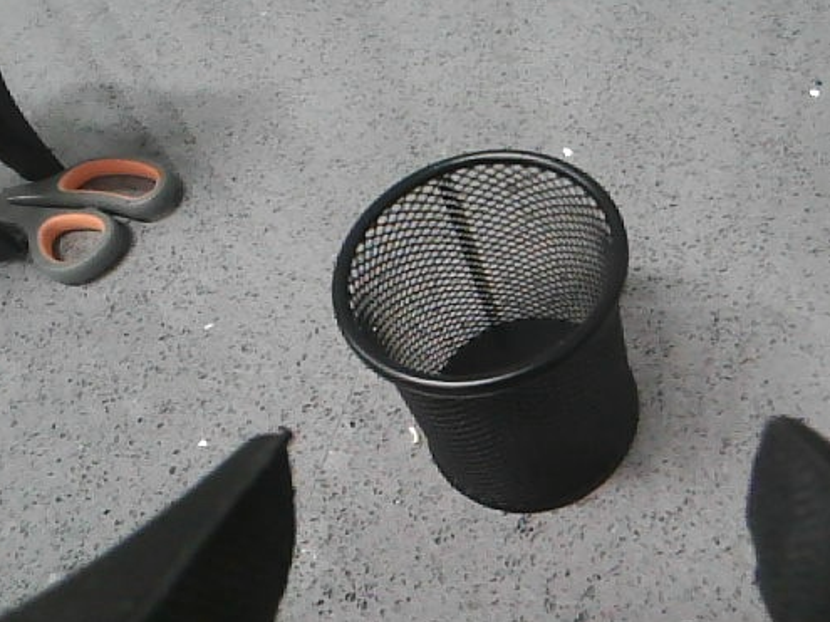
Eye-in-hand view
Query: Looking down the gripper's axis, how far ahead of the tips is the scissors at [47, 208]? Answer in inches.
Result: The scissors at [47, 208] is 12.4 in ahead.
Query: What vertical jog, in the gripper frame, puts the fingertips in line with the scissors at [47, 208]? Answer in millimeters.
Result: Move the gripper 53 mm down.
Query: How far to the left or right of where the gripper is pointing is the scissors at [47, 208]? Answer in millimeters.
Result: I'd say 242 mm to the left.
